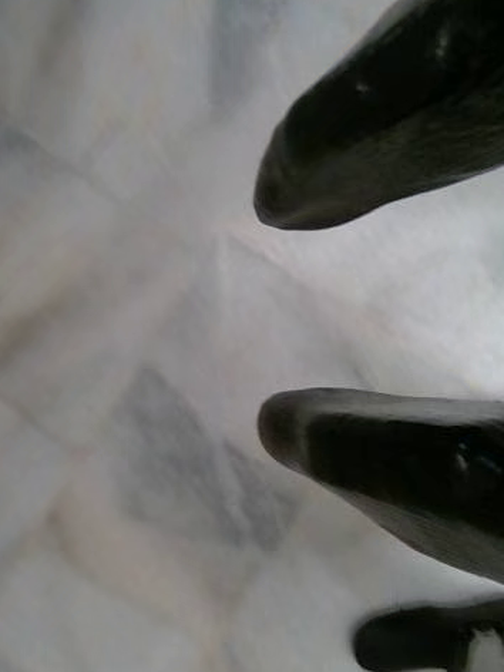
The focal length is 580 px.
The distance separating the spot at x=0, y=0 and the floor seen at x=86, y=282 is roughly 489 mm.
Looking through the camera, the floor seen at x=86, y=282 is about 709 mm away.
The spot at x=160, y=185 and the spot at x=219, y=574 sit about 470 mm from each other.
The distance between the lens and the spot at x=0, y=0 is 871 mm.
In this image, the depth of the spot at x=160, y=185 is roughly 711 mm.
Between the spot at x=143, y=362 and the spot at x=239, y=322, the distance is 126 mm.
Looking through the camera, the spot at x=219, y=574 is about 661 mm away.
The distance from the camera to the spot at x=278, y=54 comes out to 707 mm.
